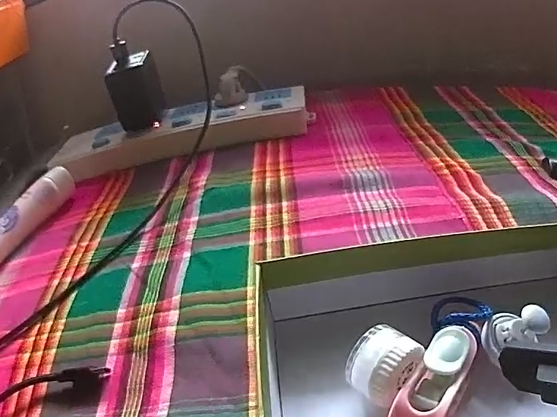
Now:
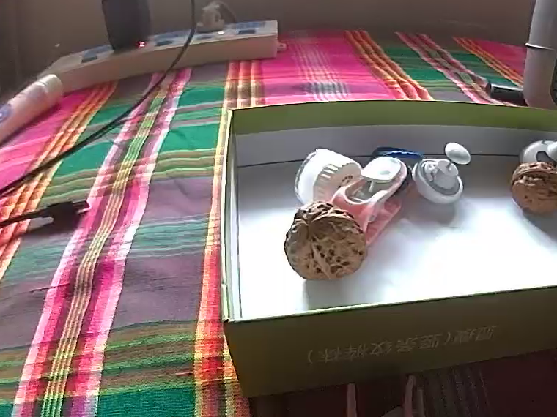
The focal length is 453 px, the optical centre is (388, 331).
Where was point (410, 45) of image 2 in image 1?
[453, 105]
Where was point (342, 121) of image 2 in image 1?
[395, 264]
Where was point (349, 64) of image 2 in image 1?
[389, 139]
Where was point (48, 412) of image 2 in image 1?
out of view
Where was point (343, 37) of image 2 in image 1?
[378, 99]
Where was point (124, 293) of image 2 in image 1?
out of view
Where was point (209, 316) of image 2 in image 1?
out of view
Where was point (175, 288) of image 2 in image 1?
out of view
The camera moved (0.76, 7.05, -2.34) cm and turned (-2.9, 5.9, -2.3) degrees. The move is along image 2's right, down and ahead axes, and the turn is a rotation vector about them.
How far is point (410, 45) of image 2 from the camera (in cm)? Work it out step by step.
In image 1: (453, 105)
Lens distortion: too large to triangulate
Depth by eye ≈ 43.7 cm
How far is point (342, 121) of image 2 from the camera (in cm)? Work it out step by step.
In image 1: (395, 264)
Lens distortion: too large to triangulate
Depth by eye ≈ 21.8 cm
